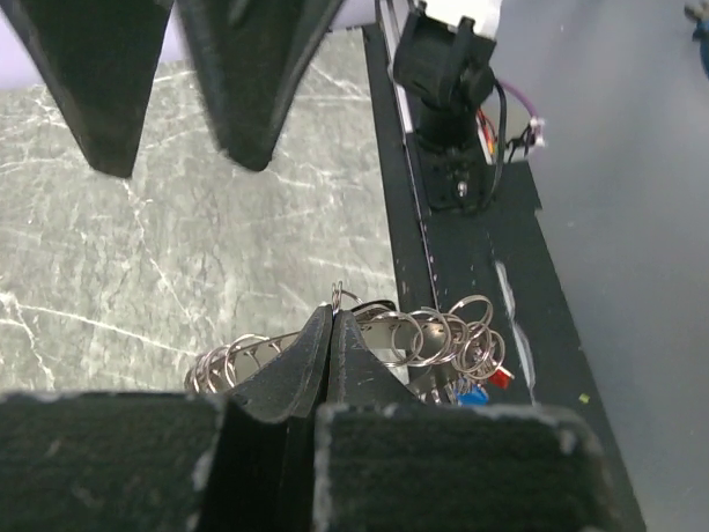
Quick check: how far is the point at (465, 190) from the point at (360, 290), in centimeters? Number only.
15.3
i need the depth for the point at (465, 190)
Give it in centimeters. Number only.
47.2
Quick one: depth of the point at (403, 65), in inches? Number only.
16.2
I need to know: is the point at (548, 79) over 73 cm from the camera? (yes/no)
No
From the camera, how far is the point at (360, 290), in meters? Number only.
0.449
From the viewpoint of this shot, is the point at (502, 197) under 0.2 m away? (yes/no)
No
